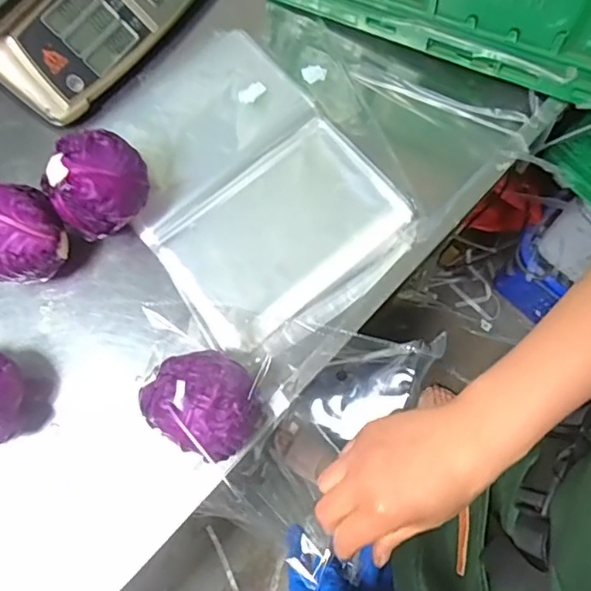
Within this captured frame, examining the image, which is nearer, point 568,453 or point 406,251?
point 568,453

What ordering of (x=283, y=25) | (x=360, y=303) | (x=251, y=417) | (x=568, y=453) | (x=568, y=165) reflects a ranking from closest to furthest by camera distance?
(x=568, y=453), (x=251, y=417), (x=360, y=303), (x=283, y=25), (x=568, y=165)

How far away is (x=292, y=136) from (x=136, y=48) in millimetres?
226

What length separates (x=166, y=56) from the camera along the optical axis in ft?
2.307

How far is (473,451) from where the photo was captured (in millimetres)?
349

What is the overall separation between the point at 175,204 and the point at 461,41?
0.386 meters

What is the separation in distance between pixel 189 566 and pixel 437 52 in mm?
1194

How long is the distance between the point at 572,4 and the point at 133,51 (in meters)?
0.495

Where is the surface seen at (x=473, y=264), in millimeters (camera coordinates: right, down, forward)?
(460, -81, 1421)

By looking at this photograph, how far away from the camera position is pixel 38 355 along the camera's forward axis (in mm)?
623

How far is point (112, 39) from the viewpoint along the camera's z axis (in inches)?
26.26

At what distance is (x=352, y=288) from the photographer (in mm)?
625

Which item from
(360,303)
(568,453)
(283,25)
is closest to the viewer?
(568,453)

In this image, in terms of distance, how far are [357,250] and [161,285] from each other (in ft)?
0.760

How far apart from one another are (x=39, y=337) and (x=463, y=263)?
1.069m

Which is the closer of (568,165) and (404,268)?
(404,268)

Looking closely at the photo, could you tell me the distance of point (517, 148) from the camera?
646 mm

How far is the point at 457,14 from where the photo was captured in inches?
24.12

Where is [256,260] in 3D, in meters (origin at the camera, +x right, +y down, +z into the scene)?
(-0.046, -0.041, 0.647)

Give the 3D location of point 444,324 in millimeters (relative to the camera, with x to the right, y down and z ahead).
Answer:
(392, 76, 1444)

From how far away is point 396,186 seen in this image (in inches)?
25.84

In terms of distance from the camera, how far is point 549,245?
1105 mm
